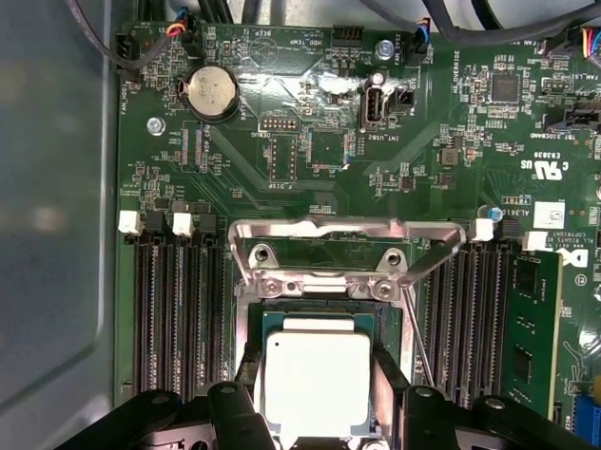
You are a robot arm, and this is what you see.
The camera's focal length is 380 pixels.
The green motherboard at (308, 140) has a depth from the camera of 16.1cm.
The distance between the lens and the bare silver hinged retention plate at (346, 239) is 16.2cm.
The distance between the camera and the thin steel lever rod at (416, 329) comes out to 16.0cm.
